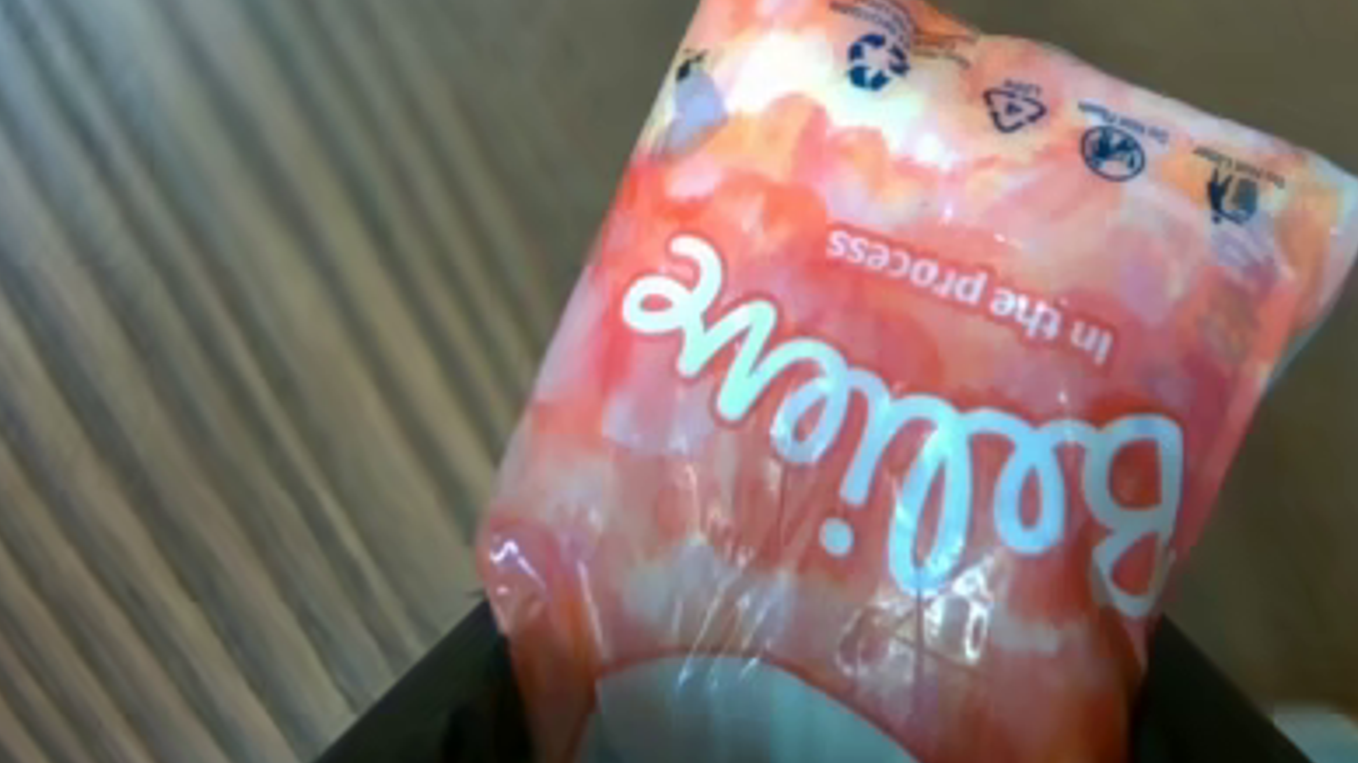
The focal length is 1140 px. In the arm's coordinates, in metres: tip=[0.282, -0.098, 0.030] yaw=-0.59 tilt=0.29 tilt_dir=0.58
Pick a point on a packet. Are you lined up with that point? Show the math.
Packet: pixel (960, 278)
Where the gripper would land: (817, 628)
Error right in the picture ≈ 0.007 m
Error up in the picture ≈ 0.034 m
Picture right, in the arm's axes = (cos(yaw), sin(yaw)) = (cos(-0.59), sin(-0.59)) = (0.831, -0.556)
Picture up, in the arm's axes = (-sin(yaw), cos(yaw)) = (0.556, 0.831)
Move = error right × picture right + error up × picture up = 0.007 × (0.831, -0.556) + 0.034 × (0.556, 0.831) = (0.025, 0.024) m
New position = tip + move = (0.282, -0.098) + (0.025, 0.024) = (0.307, -0.074) m
Distance to move = √(0.025² + 0.024²) = 0.035 m
Lined up (within 0.02 m)? 0.035 ≥ 0.02, so no
